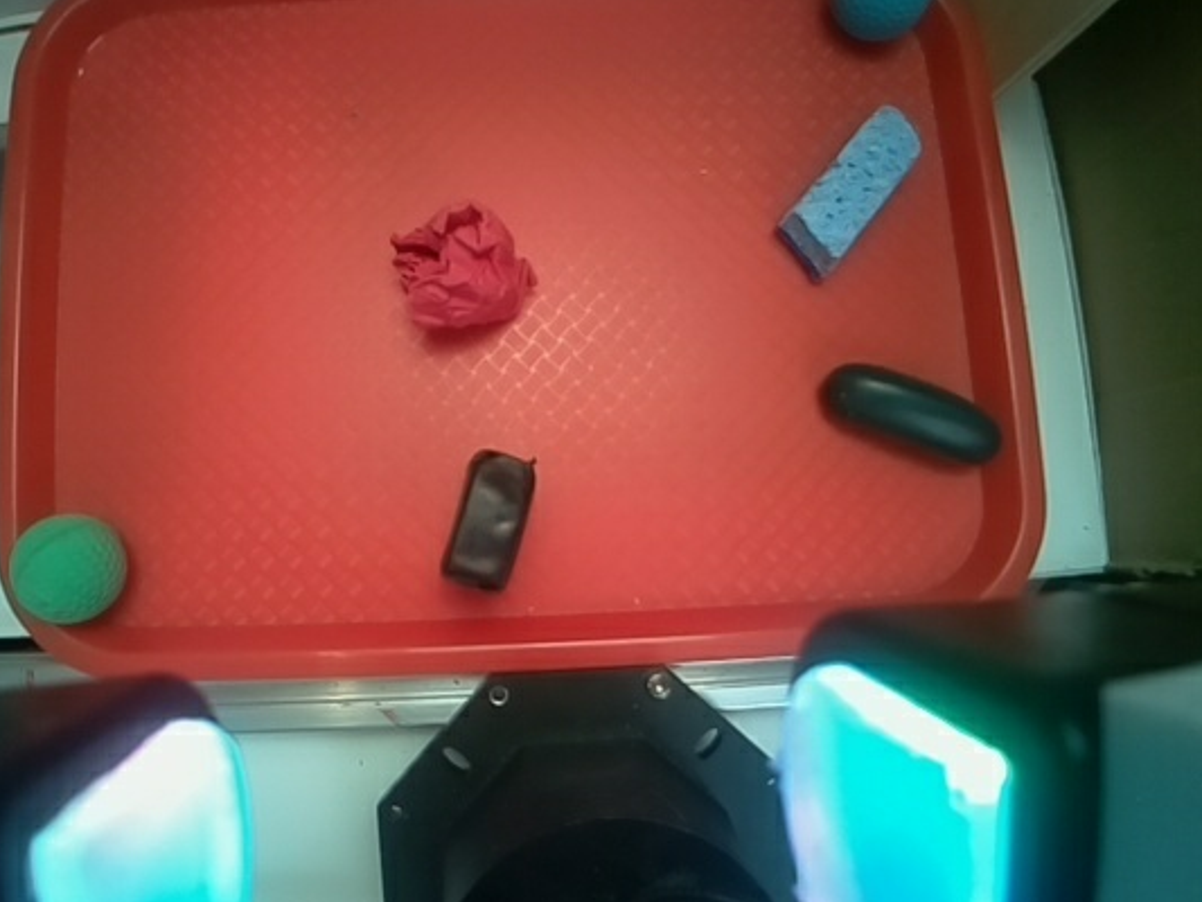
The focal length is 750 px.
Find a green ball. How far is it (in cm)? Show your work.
Position in the image: (68, 569)
Edges: (10, 570), (127, 570)
Size in pixels = 127 - 10 = 117 px
Actual size ~ 3.9 cm
Distance from the camera = focal length * actual size / size in pixels = 750 * 3.9 / 117 = 25.0 cm
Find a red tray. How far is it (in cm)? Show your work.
Position in the image: (242, 174)
Edges: (1, 315), (1016, 288)
Size in pixels = sqrt((1016 - 1)**2 + (315 - 288)**2) = 1015 px
Actual size ~ 40.6 cm
Distance from the camera = focal length * actual size / size in pixels = 750 * 40.6 / 1015 = 30.0 cm
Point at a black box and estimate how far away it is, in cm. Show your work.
Position in the image: (490, 522)
Edges: (472, 584), (509, 456)
Size in pixels = sqrt((509 - 472)**2 + (584 - 456)**2) = 133 px
Actual size ~ 4.5 cm
Distance from the camera = focal length * actual size / size in pixels = 750 * 4.5 / 133 = 25.4 cm
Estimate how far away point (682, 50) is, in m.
0.31
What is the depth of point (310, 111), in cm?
30.6
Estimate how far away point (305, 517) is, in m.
0.29
